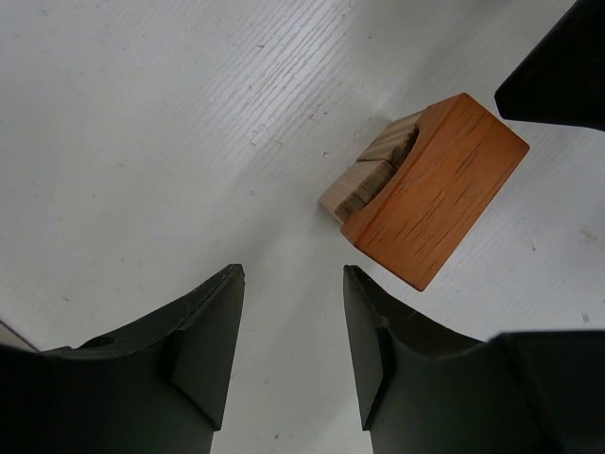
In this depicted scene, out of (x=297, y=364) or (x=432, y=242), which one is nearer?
(x=432, y=242)

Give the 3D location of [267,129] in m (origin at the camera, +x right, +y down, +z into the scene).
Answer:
(-0.020, -0.055, 0.196)

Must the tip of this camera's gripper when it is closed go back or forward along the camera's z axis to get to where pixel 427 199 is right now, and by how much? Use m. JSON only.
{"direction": "back", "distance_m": 0.031}

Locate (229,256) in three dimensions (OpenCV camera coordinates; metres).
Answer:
(-0.042, 0.014, 0.206)

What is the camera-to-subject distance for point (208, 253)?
205 mm

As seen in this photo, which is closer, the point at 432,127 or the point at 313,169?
the point at 432,127

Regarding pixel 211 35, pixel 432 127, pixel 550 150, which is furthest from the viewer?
pixel 550 150

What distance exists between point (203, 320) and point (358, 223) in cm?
6.0

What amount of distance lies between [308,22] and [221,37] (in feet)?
0.148

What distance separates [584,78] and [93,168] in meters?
0.210

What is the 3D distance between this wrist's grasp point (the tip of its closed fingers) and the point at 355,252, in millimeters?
71

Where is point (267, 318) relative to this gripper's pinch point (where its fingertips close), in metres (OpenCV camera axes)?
(-0.016, 0.033, 0.064)

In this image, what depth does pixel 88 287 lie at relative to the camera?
0.665 ft

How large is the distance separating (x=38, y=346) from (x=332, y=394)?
172mm

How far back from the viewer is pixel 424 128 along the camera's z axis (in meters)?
0.126

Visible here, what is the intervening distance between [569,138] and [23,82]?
294 millimetres

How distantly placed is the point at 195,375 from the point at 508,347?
0.246 feet

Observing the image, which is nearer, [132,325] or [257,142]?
[132,325]

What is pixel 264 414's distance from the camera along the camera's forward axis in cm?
22.4

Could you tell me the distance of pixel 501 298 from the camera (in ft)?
0.732

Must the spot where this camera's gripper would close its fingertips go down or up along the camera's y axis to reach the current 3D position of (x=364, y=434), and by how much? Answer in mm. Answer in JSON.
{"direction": "down", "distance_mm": 38}

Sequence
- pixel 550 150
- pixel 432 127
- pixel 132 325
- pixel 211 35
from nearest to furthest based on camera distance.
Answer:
pixel 132 325, pixel 432 127, pixel 211 35, pixel 550 150

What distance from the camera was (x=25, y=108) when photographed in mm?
185

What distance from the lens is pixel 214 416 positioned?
0.106 meters

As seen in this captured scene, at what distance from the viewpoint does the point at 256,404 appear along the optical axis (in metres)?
0.223

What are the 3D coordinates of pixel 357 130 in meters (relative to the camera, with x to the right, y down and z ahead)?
(0.028, -0.055, 0.199)

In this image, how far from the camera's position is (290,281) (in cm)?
21.1
